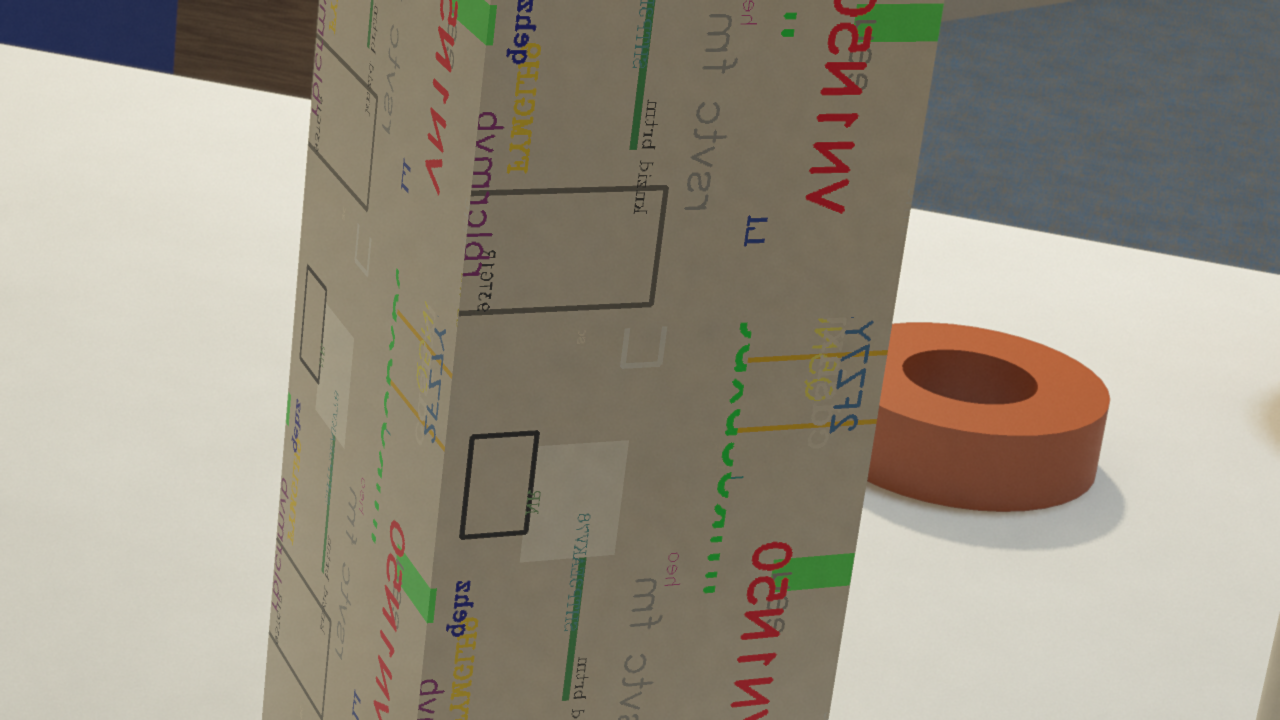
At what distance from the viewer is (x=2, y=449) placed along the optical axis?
0.66 meters

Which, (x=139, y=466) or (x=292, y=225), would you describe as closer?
(x=139, y=466)

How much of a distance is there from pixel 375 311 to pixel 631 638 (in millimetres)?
64

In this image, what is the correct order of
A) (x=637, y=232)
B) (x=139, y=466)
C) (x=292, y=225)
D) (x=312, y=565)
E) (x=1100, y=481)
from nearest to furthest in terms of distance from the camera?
1. (x=637, y=232)
2. (x=312, y=565)
3. (x=139, y=466)
4. (x=1100, y=481)
5. (x=292, y=225)

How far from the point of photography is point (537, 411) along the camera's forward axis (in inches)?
17.73

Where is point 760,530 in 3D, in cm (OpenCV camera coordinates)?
(1.9, 2.7, 47.5)

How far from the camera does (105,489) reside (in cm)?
64.6

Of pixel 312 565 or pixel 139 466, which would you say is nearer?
pixel 312 565

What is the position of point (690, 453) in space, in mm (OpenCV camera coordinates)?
(8, 14, 464)

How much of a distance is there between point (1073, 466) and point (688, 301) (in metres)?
0.26

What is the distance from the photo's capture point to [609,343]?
451 millimetres

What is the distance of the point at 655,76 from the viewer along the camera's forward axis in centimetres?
43.6

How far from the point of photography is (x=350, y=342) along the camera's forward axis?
484 mm

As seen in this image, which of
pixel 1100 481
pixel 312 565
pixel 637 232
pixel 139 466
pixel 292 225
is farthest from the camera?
pixel 292 225

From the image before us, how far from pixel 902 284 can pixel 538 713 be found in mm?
364

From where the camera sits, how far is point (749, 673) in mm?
486

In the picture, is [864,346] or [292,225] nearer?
[864,346]

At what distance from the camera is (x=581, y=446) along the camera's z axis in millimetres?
456

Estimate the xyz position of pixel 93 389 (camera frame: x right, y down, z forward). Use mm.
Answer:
(-124, 7, 693)

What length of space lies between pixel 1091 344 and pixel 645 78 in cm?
37.8

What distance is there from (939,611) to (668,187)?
21.9 cm

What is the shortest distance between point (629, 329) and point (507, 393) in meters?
0.02

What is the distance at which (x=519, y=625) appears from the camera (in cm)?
46.5
